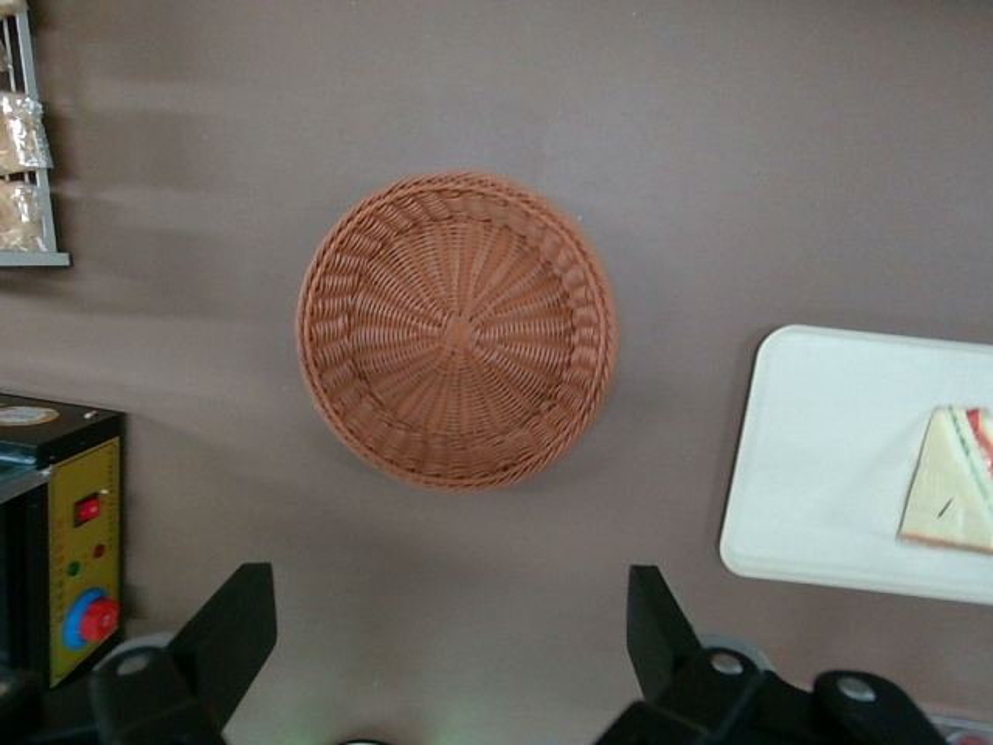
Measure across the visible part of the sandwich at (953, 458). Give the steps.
Real span ≈ 13.5 cm
Edge pixels: (945, 545), (959, 406)
Span in pixels = √((959 − 945)² + (545 − 406)²) = 140 px
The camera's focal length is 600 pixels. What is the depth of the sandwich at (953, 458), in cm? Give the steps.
Depth = focal length × real span / span in pixels = 600 × 13.5 / 140 = 57.9 cm
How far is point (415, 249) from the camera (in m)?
0.575
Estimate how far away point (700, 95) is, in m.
0.546
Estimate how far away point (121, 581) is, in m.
0.678
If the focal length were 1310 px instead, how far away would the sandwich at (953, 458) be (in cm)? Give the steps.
Depth = focal length × real span / span in pixels = 1310 × 13.5 / 140 = 126.3 cm
